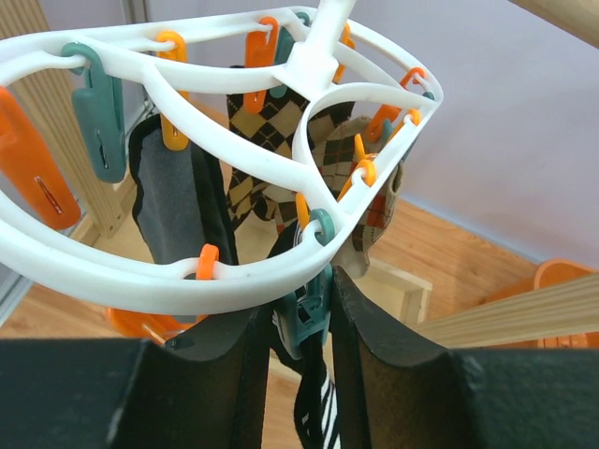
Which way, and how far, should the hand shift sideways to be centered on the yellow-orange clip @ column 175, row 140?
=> 0.077 m left.
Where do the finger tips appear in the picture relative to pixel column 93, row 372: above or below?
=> Above.
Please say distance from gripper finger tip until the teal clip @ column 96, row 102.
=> 0.107 m.
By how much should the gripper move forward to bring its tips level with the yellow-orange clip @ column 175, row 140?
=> 0.098 m.
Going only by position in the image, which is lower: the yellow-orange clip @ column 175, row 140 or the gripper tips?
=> The gripper tips.
